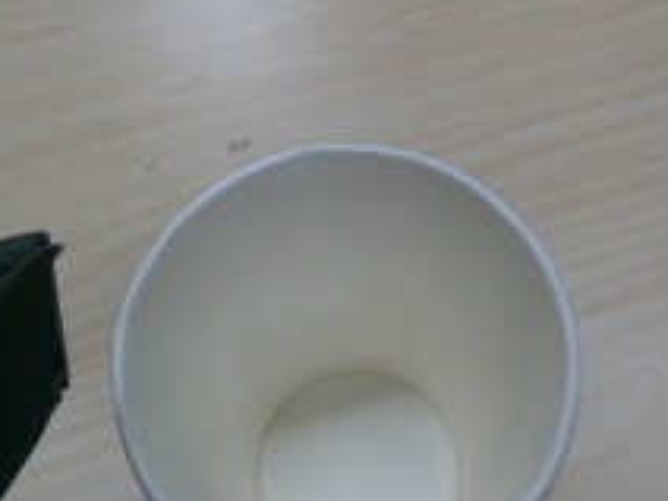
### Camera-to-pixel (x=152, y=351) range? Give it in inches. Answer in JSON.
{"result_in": 4.9}

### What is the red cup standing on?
The cup is white, not red, and it's on a surface with a wood-grain look.

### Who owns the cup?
Can't tell from the photo.

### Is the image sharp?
No, it's somewhat blurry.

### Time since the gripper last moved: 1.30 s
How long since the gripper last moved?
The gripper last moved 1.30 s ago.

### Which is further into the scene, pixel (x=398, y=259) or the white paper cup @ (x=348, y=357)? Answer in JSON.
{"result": "white paper cup @ (x=348, y=357)"}

